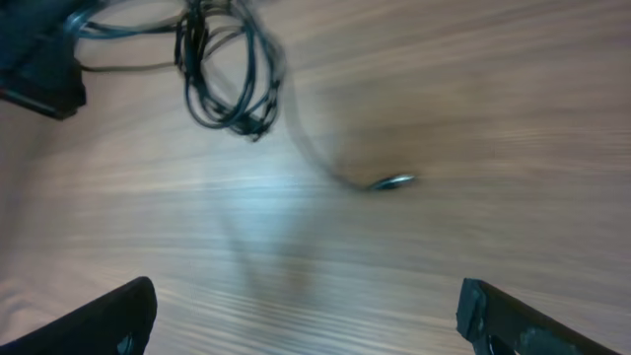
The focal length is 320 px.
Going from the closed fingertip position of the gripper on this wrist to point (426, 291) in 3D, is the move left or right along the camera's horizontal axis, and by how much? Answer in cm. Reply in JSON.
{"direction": "right", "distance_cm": 9.4}

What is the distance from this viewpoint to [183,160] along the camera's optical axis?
48.0 cm

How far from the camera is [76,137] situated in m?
0.700

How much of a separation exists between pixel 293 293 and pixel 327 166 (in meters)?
0.137

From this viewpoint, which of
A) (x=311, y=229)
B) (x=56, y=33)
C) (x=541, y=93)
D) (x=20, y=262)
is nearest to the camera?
(x=56, y=33)

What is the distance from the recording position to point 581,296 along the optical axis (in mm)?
215

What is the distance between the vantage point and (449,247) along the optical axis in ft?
0.867

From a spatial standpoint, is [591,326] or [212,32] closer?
[591,326]

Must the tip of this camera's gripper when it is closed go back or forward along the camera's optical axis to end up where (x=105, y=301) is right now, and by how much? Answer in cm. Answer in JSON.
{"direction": "back", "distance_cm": 2.1}

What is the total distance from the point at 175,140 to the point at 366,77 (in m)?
0.320

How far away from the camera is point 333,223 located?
0.324 metres

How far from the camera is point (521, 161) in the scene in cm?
25.8

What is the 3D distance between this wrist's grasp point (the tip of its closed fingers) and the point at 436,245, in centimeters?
20.6

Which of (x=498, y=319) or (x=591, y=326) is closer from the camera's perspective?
(x=498, y=319)

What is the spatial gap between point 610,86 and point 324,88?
0.260 m

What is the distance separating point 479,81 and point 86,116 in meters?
0.779

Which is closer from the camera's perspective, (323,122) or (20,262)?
(323,122)

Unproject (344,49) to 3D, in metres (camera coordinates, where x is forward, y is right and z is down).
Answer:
(0.389, 0.039, -0.155)

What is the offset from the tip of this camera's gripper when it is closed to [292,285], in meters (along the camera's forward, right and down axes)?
(0.231, -0.020, 0.076)

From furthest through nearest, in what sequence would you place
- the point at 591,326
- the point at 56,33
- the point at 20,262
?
the point at 20,262 → the point at 591,326 → the point at 56,33

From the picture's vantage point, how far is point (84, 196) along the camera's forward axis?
1.968 feet

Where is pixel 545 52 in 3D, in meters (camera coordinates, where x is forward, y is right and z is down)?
(0.273, 0.202, -0.107)

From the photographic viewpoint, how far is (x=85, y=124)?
0.697 meters

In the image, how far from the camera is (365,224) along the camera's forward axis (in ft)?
1.007

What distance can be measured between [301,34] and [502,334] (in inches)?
17.07

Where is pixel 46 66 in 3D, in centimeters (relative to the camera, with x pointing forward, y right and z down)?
(19.5, -16.4, -6.8)

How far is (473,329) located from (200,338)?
1.157 feet
